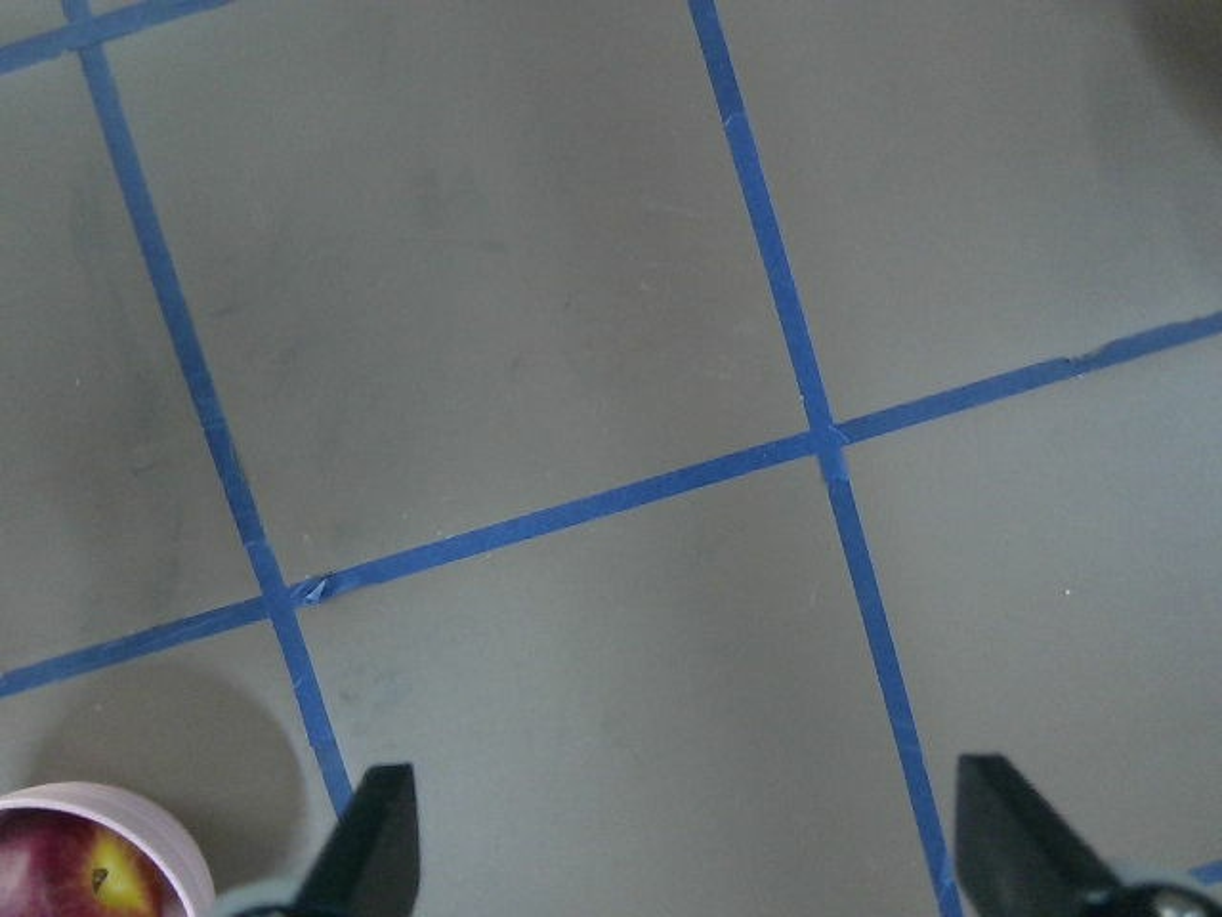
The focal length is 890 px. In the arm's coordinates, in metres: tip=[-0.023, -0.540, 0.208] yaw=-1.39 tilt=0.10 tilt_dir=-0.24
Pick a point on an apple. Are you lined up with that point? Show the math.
Apple: at (65, 868)
Spot straight below the gripper: (629, 593)
Gap right in the picture ≈ -0.216 m
Gap up in the picture ≈ -0.093 m
Picture right, in the arm's axes = (cos(yaw), sin(yaw)) = (cos(-1.39), sin(-1.39)) = (0.180, -0.984)
Picture up, in the arm's axes = (-sin(yaw), cos(yaw)) = (0.984, 0.180)
Move = gap right × picture right + gap up × picture up = -0.216 × (0.180, -0.984) + (-0.093) × (0.984, 0.180) = (-0.130, 0.196) m
Target = tip + move = (-0.023, -0.540) + (-0.130, 0.196) = (-0.153, -0.344) m
Length of the move = √((-0.130)² + 0.196²) = 0.235 m
Lined up (within 0.02 m)? 0.235 ≥ 0.02, so no
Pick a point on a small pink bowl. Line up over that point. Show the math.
Small pink bowl: at (111, 807)
Spot straight below the gripper: (629, 593)
Gap right in the picture ≈ -0.200 m
Gap up in the picture ≈ -0.071 m
Picture right, in the arm's axes = (cos(yaw), sin(yaw)) = (cos(-1.39), sin(-1.39)) = (0.180, -0.984)
Picture up, in the arm's axes = (-sin(yaw), cos(yaw)) = (0.984, 0.180)
Move = gap right × picture right + gap up × picture up = -0.200 × (0.180, -0.984) + (-0.071) × (0.984, 0.180) = (-0.106, 0.184) m
Target = tip + move = (-0.023, -0.540) + (-0.106, 0.184) = (-0.129, -0.356) m
Length of the move = √((-0.106)² + 0.184²) = 0.212 m
Lined up before the move (within 0.02 m)? 0.212 ≥ 0.02, so no
